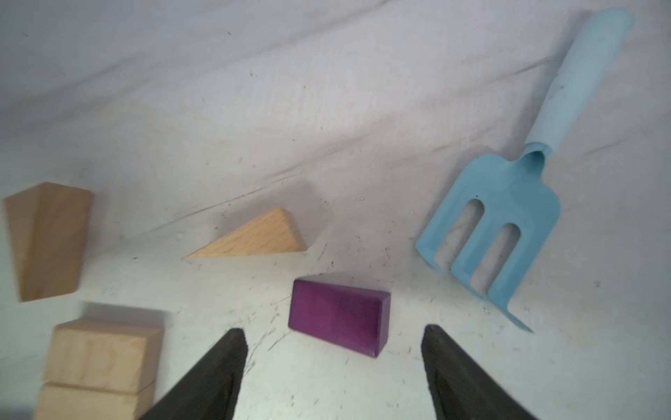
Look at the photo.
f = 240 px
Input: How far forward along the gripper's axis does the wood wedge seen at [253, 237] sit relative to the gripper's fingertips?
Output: About 61 millimeters, forward only.
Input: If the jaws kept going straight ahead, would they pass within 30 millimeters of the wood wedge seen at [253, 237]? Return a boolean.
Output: false
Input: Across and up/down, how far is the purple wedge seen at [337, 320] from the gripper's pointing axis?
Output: Move 3 millimeters to the right and 31 millimeters down.
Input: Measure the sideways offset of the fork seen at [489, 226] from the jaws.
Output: It's 102 millimeters to the right.
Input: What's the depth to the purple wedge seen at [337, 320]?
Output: I'd estimate 139 millimeters.
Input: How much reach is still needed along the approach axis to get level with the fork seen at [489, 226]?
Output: Looks like 70 millimeters.
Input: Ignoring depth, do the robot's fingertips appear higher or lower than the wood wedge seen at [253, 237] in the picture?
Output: In the picture, the robot's fingertips appear lower than the wood wedge seen at [253, 237].
